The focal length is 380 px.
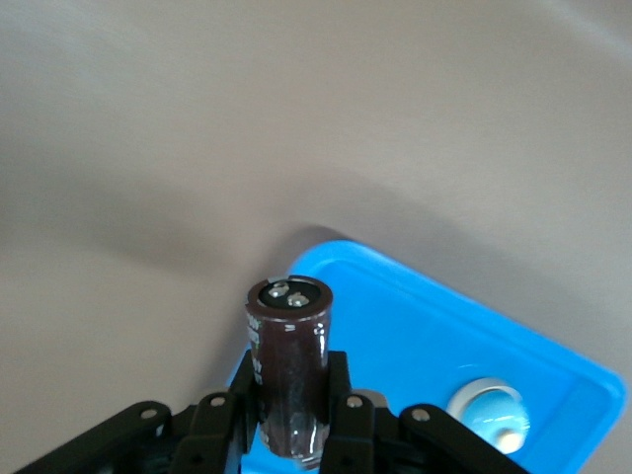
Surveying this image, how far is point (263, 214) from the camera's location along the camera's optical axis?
27.2 cm

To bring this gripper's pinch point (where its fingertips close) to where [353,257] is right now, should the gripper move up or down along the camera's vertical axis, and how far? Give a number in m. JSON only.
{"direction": "up", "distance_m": 0.052}

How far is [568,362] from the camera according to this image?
1.029ft

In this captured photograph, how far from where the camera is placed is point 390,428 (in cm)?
11.3

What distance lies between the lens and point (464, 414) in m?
0.331

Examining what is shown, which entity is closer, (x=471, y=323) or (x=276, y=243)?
(x=276, y=243)

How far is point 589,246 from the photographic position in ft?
1.053

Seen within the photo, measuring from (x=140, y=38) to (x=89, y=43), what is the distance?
0.099 feet

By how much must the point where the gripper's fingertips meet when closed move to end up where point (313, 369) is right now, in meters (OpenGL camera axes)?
(0.008, 0.019, 0.036)

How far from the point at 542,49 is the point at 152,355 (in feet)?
1.189

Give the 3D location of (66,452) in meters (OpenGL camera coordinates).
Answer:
(-0.062, -0.052, -0.094)

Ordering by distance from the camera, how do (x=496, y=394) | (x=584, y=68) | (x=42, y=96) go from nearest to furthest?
1. (x=42, y=96)
2. (x=584, y=68)
3. (x=496, y=394)

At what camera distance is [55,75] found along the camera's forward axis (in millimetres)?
230

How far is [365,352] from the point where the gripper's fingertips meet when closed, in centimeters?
16.0

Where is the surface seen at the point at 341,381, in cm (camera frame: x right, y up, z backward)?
(0.8, -5.0, -13.5)

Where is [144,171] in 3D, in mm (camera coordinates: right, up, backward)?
(-116, 46, -252)

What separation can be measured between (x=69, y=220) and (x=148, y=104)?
9.4 centimetres

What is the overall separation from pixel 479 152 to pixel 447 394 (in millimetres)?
211

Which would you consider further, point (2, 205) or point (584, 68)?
point (584, 68)

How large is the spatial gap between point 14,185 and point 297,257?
0.623 ft

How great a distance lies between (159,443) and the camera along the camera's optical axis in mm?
106

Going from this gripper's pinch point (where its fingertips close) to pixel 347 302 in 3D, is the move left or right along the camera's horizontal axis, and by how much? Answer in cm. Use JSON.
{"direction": "right", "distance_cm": 3.2}

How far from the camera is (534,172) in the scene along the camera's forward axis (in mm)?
295

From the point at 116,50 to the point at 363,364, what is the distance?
11.21 inches

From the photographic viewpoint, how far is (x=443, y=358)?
1.079 feet

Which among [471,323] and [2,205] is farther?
[471,323]

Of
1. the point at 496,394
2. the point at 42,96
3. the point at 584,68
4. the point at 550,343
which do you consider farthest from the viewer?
the point at 496,394
